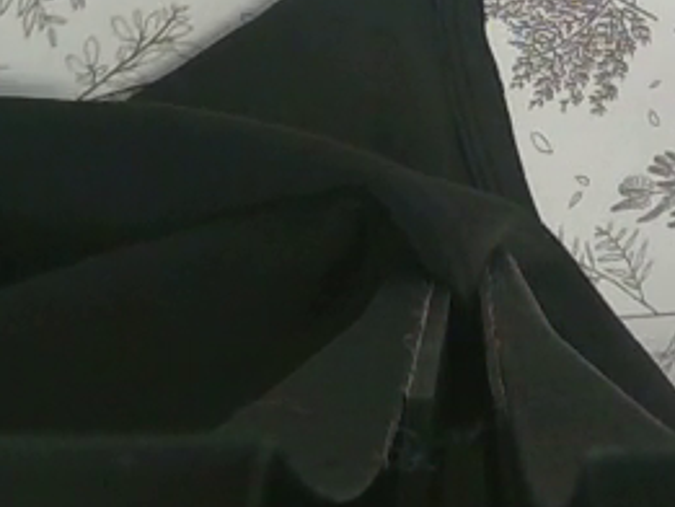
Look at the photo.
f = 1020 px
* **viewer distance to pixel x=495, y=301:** 4.6 inches
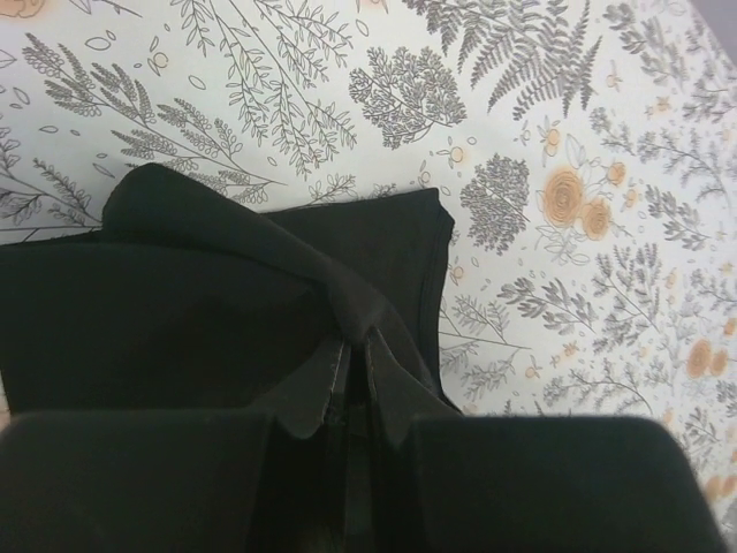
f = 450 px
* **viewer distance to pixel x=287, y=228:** 9.0 inches
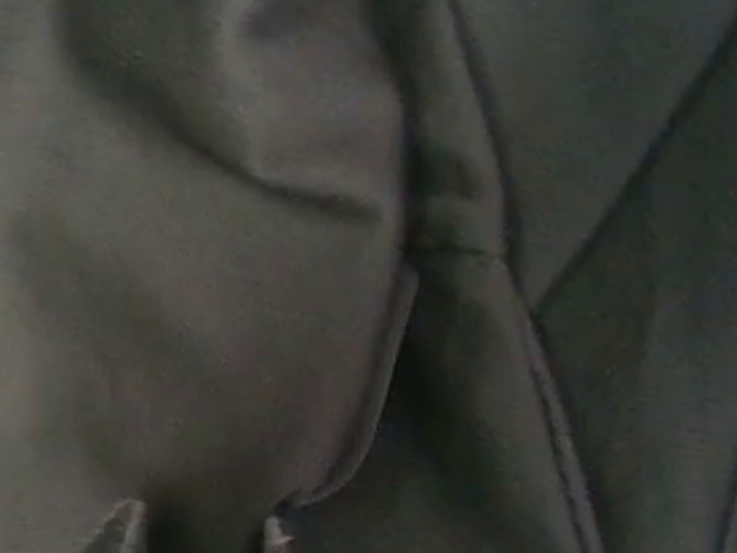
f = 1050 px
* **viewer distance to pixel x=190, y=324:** 5.8 inches
